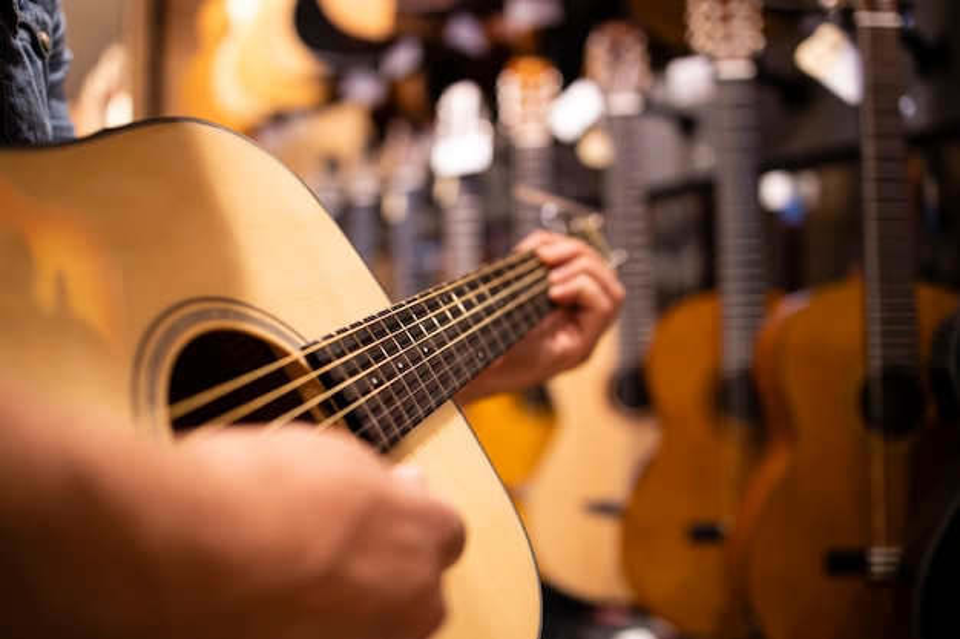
### Is it the guitar neck seen at x=885, y=203 or the guitar body seen at x=586, y=481 that's closer to the camera?
1: the guitar body 2: the guitar neck
2

### Bigger in real life: the blurred white tag seen at x=833, y=62 or the guitar neck seen at x=885, y=203?
1: the guitar neck 2: the blurred white tag
1

### How long is the guitar body seen at x=586, y=481 in actual size?
1: 0.4 m 2: 0.3 m 3: 0.2 m
1

### i need the depth for the classical guitar seen at x=612, y=367
1: 4.3 m 2: 9.4 m 3: 2.0 m
3

### The length of the classical guitar seen at x=612, y=367 is what?
1: 0.9 m 2: 1.9 m 3: 0.7 m 4: 1.3 m
1

### Does the guitar neck seen at x=885, y=203 measure wider than 0.03 m across?
1: Yes 2: No
1

